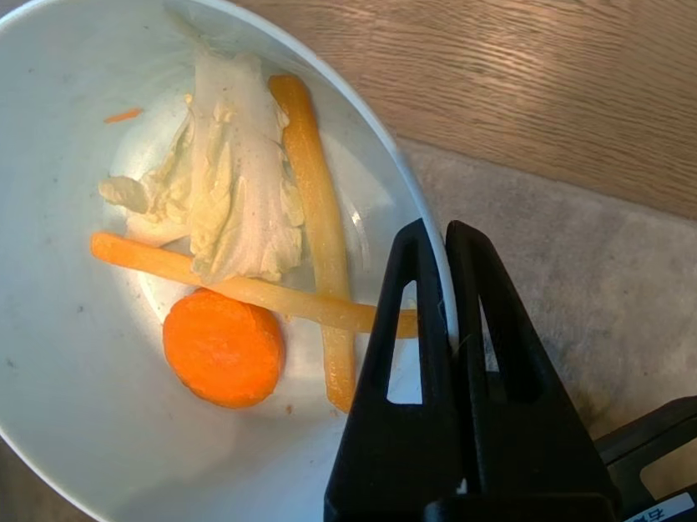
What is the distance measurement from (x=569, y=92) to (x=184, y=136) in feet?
2.127

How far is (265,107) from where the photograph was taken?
0.424 feet

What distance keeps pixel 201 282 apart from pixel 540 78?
25.50 inches

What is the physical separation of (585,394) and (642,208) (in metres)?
0.276

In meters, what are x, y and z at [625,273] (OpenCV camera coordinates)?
(0.380, 0.018, 0.701)

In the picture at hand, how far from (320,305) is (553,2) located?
2.184ft

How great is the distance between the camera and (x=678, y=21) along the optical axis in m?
0.621

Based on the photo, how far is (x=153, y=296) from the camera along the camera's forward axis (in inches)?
6.38

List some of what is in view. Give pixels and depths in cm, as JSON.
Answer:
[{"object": "white bowl", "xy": [30, 303], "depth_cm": 14.5}]

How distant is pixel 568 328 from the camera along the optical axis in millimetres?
730

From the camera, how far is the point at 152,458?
146mm

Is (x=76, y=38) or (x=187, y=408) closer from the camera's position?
(x=76, y=38)

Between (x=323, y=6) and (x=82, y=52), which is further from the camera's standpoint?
(x=323, y=6)

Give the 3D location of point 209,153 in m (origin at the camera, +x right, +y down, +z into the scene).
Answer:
(-0.032, -0.026, 0.131)

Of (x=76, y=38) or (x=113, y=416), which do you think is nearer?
(x=76, y=38)

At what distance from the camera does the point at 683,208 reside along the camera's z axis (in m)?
0.670

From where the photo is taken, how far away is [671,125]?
0.650 meters

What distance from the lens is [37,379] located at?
0.142 m
